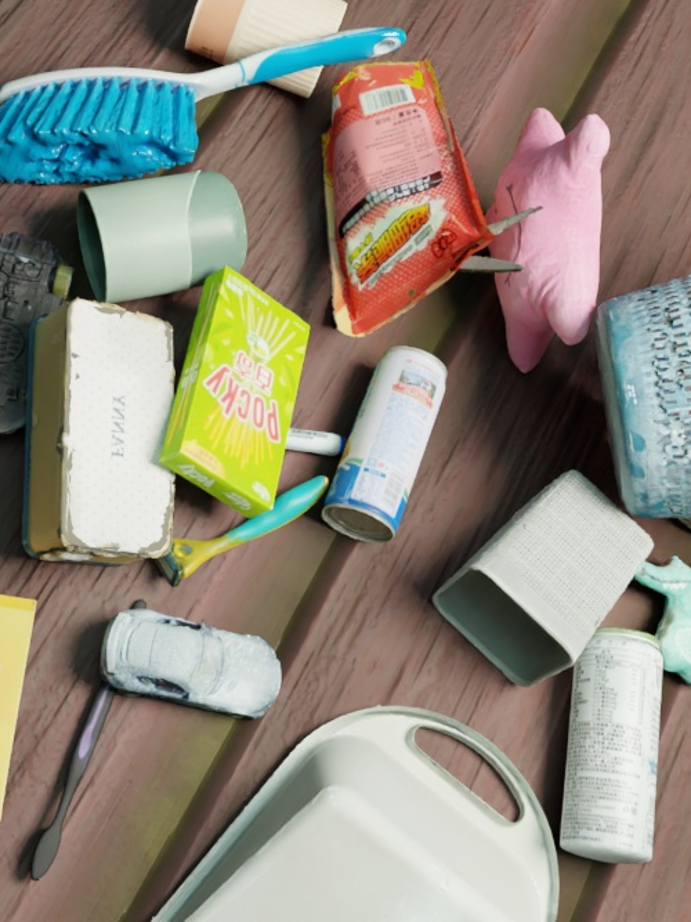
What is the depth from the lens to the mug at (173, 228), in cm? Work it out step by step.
Edges: (80, 249), (245, 221)
True size across the line of sight ≈ 12.1 cm
Size in pixels = √((245 − 80)² + (249 − 221)²) = 167 px
Focal length ≈ 1270 px
Depth = focal length × true size / size in pixels = 1270 × 12.1 / 167 = 92.0 cm
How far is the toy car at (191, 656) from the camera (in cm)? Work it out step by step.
Edges: (101, 644), (281, 683)
True size across the line of sight ≈ 11.9 cm
Size in pixels = √((281 − 101)² + (683 − 644)²) = 184 px
Depth = focal length × true size / size in pixels = 1270 × 11.9 / 184 = 82.1 cm
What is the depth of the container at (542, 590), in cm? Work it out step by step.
Edges: (617, 507), (480, 653)
True size across the line of sight ≈ 13.6 cm
Size in pixels = √((617 − 480)² + (653 − 507)²) = 200 px
Depth = focal length × true size / size in pixels = 1270 × 13.6 / 200 = 86.4 cm
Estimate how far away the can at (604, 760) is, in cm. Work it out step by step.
Edges: (625, 628), (606, 863)
True size across the line of sight ≈ 15.7 cm
Size in pixels = √((625 − 606)² + (863 − 628)²) = 236 px
Depth = focal length × true size / size in pixels = 1270 × 15.7 / 236 = 84.5 cm
